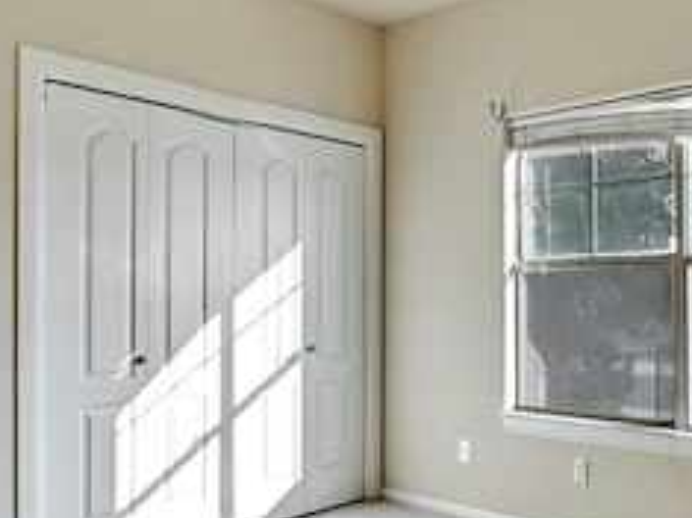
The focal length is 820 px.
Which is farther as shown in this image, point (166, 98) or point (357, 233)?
point (357, 233)

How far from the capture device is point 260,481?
13.6 ft

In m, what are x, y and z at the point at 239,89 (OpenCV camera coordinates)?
(-0.49, -0.81, 4.09)

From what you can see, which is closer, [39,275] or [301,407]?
[39,275]

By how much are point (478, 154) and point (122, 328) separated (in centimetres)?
192

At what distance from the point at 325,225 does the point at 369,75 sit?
93cm

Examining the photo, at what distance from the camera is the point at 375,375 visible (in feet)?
15.2

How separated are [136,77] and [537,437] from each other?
96.7 inches

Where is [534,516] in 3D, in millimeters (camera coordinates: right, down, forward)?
(934, 1262, 3858)

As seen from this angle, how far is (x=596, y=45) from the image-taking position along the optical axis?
3696 millimetres

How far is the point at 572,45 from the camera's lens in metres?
3.80

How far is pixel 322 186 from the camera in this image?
4.45 meters

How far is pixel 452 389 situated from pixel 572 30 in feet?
6.24

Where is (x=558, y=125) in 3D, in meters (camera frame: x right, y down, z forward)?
(1.03, -0.63, 3.84)

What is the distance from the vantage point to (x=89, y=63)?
3.55m

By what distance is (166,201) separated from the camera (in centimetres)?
381

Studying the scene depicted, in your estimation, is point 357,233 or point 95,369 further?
point 357,233

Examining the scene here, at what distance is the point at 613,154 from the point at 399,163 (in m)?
1.33

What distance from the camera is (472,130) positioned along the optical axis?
422 centimetres

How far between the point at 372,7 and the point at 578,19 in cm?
119

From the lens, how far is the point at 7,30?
3358 mm
